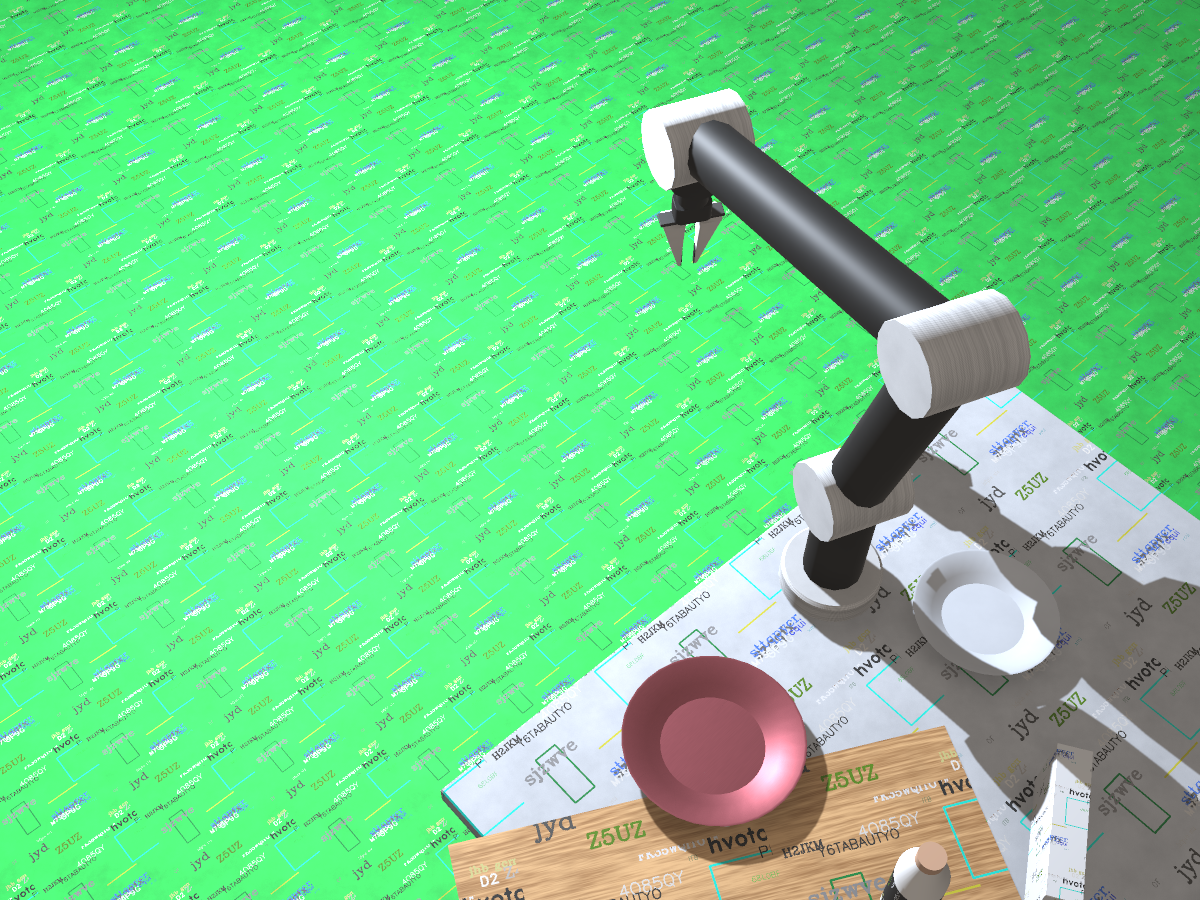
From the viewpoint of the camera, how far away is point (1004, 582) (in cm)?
182.1

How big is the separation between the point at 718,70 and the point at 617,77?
0.871ft

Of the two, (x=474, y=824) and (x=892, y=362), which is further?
(x=474, y=824)

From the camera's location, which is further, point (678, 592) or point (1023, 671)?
point (678, 592)

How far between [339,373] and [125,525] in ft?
1.816

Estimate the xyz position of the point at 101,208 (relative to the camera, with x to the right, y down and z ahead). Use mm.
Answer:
(-1180, -571, 3425)

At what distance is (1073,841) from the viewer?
152.3 centimetres

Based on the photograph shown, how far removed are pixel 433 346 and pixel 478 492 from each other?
41.0 cm

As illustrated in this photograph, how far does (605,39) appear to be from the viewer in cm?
384.0

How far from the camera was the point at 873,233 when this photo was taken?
341.5 centimetres

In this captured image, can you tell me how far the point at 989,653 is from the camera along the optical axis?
1.764m

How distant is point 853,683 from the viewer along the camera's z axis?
1741 millimetres

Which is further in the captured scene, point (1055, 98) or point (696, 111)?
point (1055, 98)

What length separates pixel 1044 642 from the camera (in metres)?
1.759

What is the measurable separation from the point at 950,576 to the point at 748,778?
38.3 cm

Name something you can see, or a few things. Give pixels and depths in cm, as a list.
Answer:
- bottle (919,874): 146.4 cm

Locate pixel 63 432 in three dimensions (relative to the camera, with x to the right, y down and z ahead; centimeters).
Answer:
(-112.0, -3.7, 302.1)

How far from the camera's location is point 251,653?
2.714 m
